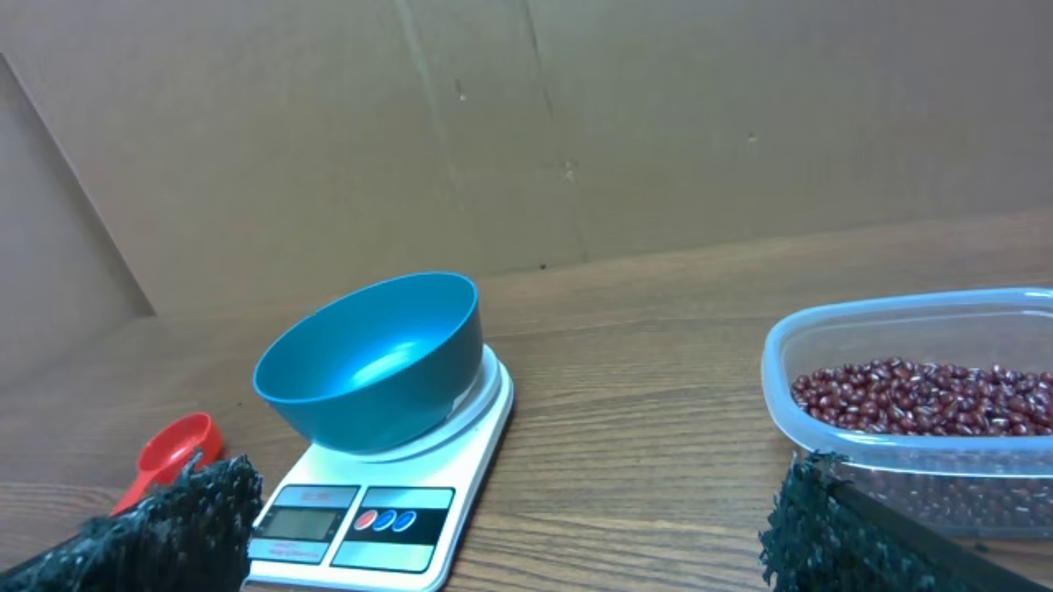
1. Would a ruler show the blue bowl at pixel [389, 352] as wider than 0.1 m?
Yes.
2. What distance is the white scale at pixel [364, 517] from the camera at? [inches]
13.3
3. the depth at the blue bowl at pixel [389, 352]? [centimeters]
46.6
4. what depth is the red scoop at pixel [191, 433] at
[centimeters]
49.0
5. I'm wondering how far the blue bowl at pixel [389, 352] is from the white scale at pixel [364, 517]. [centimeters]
15.8
